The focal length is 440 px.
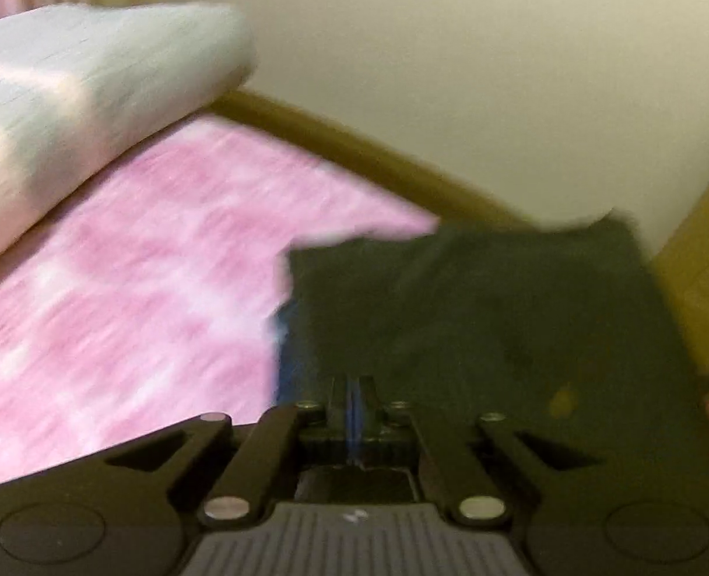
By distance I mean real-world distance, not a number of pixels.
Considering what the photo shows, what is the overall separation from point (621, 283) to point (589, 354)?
0.087 m

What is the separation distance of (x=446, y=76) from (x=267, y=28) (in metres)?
0.711

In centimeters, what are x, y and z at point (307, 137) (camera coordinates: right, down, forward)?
(-17.0, -54.2, 150.3)

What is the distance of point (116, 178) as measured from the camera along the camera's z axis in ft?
1.379

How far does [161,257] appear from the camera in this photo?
36.8 centimetres

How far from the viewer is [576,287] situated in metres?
0.252

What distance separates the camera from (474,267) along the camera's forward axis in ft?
0.793

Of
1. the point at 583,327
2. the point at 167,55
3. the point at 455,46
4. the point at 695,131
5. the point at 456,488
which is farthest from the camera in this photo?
the point at 455,46

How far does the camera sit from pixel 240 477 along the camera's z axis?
0.227ft

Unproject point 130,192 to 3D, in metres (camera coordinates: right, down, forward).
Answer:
(-0.238, -0.101, 0.411)

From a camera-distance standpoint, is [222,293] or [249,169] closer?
[222,293]

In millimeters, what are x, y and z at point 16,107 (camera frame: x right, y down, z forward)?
(-337, -177, 307)

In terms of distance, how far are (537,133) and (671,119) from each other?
0.427 metres

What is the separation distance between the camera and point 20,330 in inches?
11.76

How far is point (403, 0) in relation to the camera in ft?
3.633

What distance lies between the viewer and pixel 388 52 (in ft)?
4.117

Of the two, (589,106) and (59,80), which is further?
(589,106)

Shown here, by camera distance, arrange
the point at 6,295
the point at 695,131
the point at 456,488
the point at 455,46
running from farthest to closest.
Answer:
1. the point at 455,46
2. the point at 695,131
3. the point at 6,295
4. the point at 456,488

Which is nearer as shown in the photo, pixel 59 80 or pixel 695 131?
pixel 59 80

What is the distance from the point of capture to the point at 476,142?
4.279 ft

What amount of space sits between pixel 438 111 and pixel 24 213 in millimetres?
1249

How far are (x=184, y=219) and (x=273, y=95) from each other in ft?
4.536

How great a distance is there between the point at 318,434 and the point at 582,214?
4.579 feet
